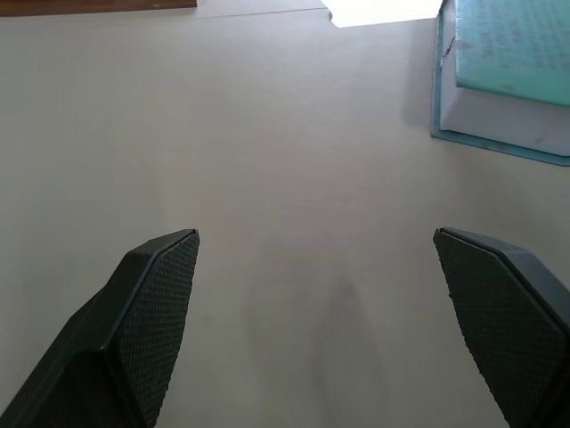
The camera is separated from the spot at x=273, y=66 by 210 millimeters.
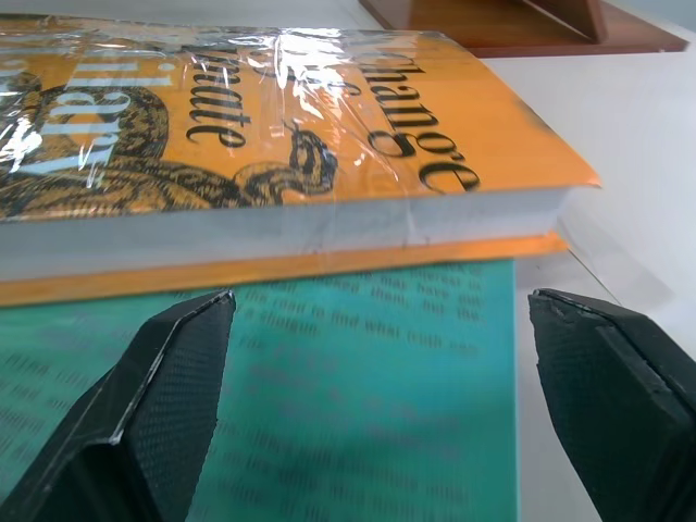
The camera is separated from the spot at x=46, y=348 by 105 millimeters.
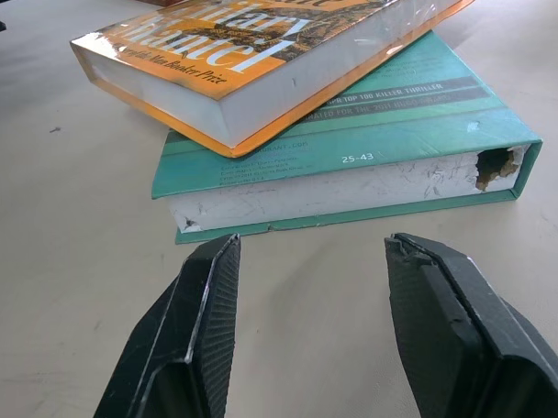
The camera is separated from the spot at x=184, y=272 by 75 millimeters.
